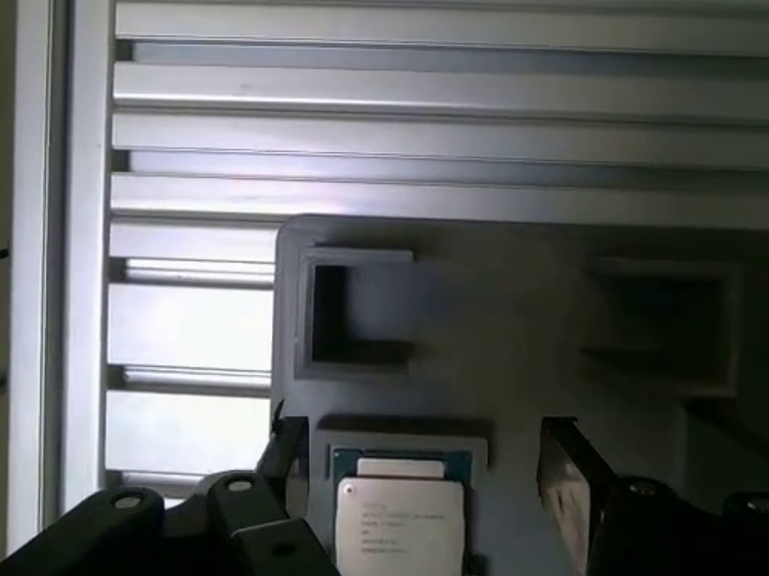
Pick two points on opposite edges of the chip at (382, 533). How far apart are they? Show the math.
Real size ≈ 4.2 cm
Edge pixels: (336, 533), (465, 533)
Apparent size = 465 − 336 = 129 px
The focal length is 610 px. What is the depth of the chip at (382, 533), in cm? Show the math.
Depth = focal length × real size / apparent size = 610 × 4.2 / 129 = 19.9 cm
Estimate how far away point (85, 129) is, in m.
0.220
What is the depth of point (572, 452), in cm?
12.7
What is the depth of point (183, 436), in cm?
22.3
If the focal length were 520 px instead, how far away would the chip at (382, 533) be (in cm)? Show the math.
Depth = focal length × real size / apparent size = 520 × 4.2 / 129 = 16.9 cm
